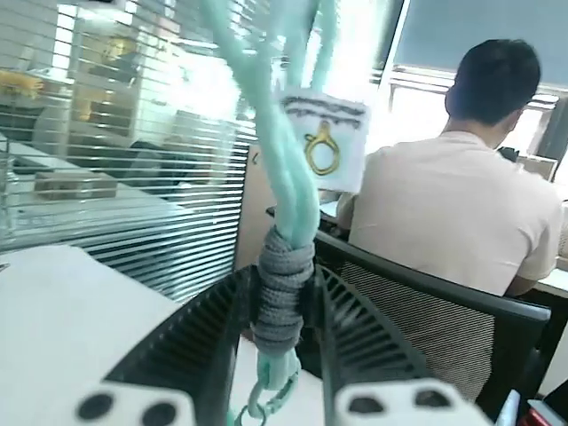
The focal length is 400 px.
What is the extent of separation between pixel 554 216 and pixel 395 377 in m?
0.863

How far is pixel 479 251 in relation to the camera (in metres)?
0.796

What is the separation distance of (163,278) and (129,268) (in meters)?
0.129

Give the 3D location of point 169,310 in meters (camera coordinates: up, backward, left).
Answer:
(-0.148, -0.611, 0.186)

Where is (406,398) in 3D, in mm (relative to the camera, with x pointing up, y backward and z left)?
(-35, -76, -21)

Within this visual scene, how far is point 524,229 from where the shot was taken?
781 mm

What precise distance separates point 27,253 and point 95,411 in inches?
28.96

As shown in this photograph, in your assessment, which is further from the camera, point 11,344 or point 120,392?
point 11,344

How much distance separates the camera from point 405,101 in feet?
6.799

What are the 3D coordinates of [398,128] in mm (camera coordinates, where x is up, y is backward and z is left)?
(447, -2106, -561)

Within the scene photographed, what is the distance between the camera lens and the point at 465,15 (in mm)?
1871

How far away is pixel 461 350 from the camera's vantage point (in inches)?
27.01

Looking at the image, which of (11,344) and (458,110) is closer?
(11,344)

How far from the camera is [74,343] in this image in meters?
0.493

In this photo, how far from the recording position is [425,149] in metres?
0.871

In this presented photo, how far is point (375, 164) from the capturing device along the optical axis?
0.908m

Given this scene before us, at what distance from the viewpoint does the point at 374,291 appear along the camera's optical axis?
71.1 centimetres

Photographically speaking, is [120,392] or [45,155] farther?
[45,155]

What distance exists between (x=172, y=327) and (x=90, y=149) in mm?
906

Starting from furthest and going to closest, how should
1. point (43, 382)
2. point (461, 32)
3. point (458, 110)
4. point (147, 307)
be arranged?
point (461, 32), point (458, 110), point (147, 307), point (43, 382)

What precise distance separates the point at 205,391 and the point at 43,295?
0.603 metres

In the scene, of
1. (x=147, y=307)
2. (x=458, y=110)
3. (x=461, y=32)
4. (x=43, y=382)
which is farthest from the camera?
(x=461, y=32)

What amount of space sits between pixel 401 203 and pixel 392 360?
79.9 cm
